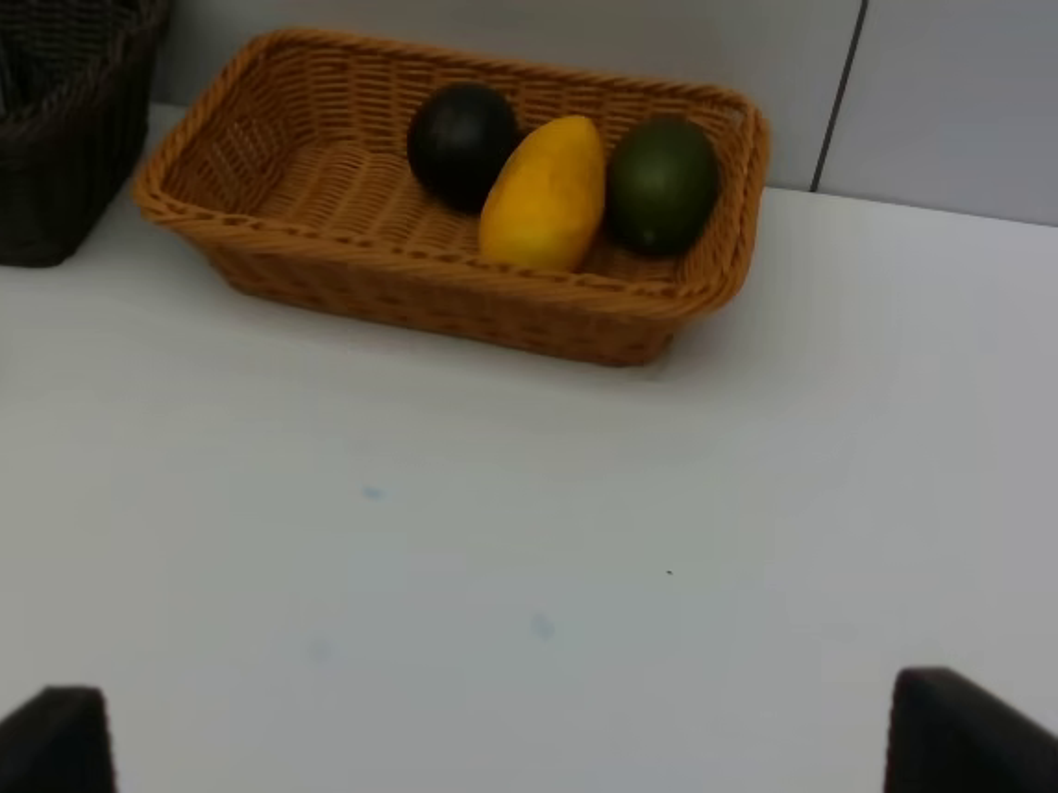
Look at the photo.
- How far into the scene is the dark mangosteen, counting from the camera?
- about 59.9cm
- How far into the scene is the yellow mango, counting from the camera?
- about 55.3cm
- How far into the scene is the green lime, counting from the camera?
- about 57.5cm
- How wide does the green lime measure?
- about 5.7cm
